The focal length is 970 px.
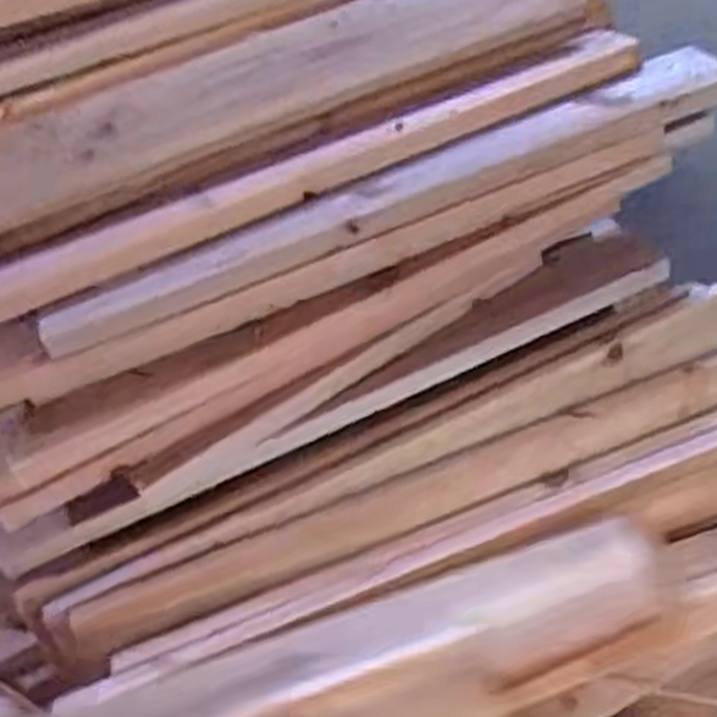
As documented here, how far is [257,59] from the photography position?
0.704 m

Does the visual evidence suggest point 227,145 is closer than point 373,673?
No

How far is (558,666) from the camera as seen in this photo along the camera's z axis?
59.7cm

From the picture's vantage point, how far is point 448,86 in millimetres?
723

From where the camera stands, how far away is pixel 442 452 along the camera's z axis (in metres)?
0.665

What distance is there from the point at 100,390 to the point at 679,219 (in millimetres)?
975

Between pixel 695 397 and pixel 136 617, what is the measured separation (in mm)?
413

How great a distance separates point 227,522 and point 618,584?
260 millimetres

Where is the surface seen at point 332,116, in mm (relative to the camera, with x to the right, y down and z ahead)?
(-19, -175, 709)

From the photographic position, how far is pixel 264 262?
0.630 metres

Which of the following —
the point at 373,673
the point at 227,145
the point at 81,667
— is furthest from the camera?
the point at 227,145

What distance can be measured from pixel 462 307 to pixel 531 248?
0.068 meters

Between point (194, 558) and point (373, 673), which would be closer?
point (373, 673)

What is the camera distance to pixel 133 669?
0.605 metres

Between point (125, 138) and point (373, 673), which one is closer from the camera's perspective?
point (373, 673)

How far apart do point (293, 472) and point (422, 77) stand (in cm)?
30.3

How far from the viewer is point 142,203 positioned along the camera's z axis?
670mm

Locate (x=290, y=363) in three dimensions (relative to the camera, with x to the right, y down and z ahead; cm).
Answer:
(-4.6, 0.3, 66.3)

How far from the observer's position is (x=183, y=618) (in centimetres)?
62.9

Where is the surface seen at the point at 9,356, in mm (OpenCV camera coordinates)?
(-219, -1, 616)

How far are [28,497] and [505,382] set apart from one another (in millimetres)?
325

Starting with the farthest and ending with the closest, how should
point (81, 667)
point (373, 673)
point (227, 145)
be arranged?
point (227, 145) > point (81, 667) > point (373, 673)

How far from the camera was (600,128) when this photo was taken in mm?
665
